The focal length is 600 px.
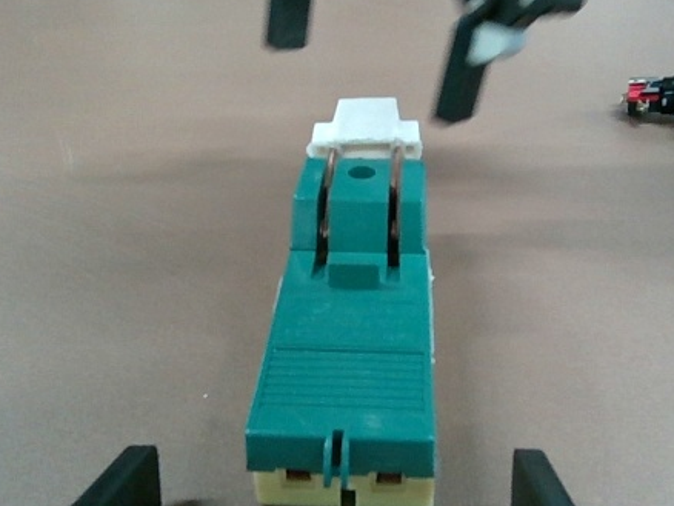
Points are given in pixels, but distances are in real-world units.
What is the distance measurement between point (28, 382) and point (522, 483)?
0.490ft

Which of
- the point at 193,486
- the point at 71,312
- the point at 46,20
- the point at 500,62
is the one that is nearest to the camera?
the point at 193,486

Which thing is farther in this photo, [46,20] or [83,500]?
[46,20]

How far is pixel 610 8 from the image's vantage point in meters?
0.538

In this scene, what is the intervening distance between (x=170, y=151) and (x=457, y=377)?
206mm

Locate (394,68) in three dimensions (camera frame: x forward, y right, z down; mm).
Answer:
(415, 41, -129)

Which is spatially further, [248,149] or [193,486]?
[248,149]

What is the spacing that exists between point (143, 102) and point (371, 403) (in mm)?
299

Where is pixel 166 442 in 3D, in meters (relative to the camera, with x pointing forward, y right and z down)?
(0.169, -0.047, 0.053)

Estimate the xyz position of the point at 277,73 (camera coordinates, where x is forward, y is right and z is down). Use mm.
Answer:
(414, -40, -124)

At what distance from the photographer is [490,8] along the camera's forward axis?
0.680ft

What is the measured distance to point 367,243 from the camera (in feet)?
0.591

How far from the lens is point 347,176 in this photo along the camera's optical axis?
19.1cm

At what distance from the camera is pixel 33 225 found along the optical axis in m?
0.265

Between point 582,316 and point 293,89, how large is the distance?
0.819ft

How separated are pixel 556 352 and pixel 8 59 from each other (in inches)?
17.37

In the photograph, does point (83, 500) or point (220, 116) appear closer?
point (83, 500)

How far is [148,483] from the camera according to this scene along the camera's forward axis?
5.77 inches

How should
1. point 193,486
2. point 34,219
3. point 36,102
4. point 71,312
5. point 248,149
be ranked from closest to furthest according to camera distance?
point 193,486, point 71,312, point 34,219, point 248,149, point 36,102

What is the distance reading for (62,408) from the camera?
18.0 centimetres

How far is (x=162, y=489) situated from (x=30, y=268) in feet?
0.404

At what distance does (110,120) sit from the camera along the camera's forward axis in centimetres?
35.3

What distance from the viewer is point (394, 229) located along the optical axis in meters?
0.186
